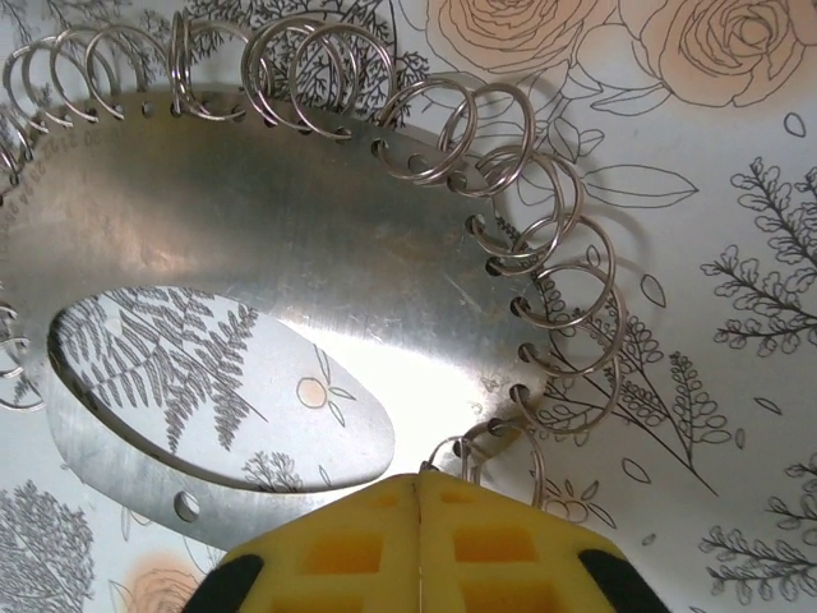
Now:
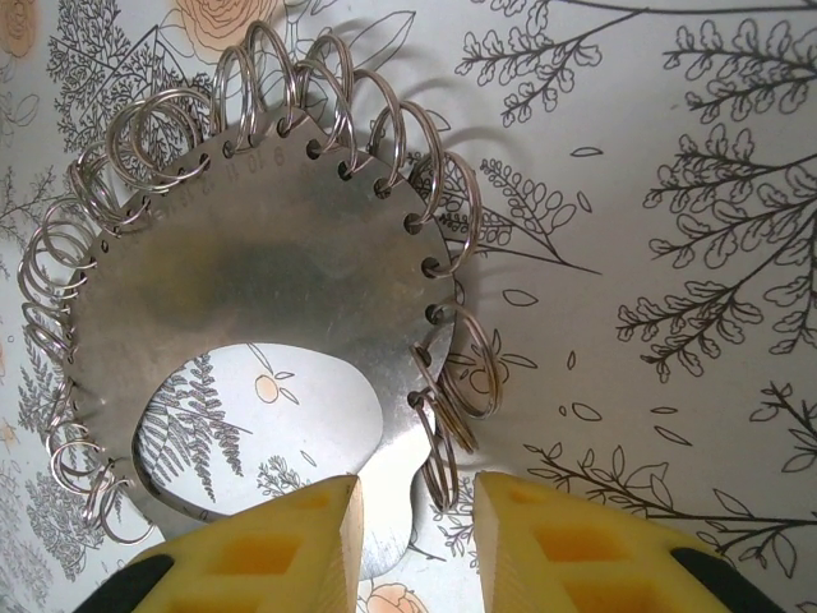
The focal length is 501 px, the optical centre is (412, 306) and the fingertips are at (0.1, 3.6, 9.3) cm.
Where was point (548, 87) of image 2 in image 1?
[772, 338]
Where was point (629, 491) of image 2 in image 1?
out of view
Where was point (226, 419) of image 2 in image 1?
[239, 391]
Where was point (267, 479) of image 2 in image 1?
[260, 468]
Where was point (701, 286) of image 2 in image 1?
[788, 549]
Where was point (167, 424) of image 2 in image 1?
[151, 353]
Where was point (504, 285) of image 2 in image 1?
[628, 454]
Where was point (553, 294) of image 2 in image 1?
[666, 486]
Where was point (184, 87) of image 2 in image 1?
[386, 51]
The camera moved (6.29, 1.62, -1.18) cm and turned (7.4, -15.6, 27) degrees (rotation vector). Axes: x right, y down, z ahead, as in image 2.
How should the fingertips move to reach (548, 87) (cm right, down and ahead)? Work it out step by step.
Match in image 1: (772, 338)
Lens distortion: small
Corrected for the turn = (772, 338) rotated by (-7.4, 15.6, -27) degrees = (1010, 167)
Shift in x = 1010 - 548 = 462 px
Pixels from centre = 1010 - 412 = 598 px
Depth = (focal length × move right - pixels from centre × move ahead) / shift = (501 × 6.29 - 598 × (-1.18)) / 462 = (3151.29 - (-705.64)) / 462 = 3856.93 / 462 = 8.3 cm
Right of the camera = (x - centre x) × depth / focal length = (548 - 412) × 8.3 / 501 = 2.3 cm
Down from the camera = (y - centre y) × depth / focal length = (87 - 306) × 8.3 / 501 = -3.6 cm
Offset = (right, down, depth) - fingertips = (2.3, -3.6, 8.3) - (0.1, 3.6, 9.3) = (2.2, -7.2, -1.0) cm
Would closing now pinch that exact spot? no
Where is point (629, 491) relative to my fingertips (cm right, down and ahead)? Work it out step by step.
Match in image 1: out of view, so can't triangulate
Depth by eye ≈ 8.7 cm
Right of the camera = (x - centre x) × depth / focal length = (629 - 412) × 8.7 / 501 = 3.8 cm
Down from the camera = (y - centre y) × depth / focal length = (491 - 306) × 8.7 / 501 = 3.2 cm
Offset = (right, down, depth) - fingertips = (3.8, 3.2, 8.7) - (0.1, 3.6, 9.3) = (3.7, -0.4, -0.6) cm
Would closing now pinch that exact spot? maybe
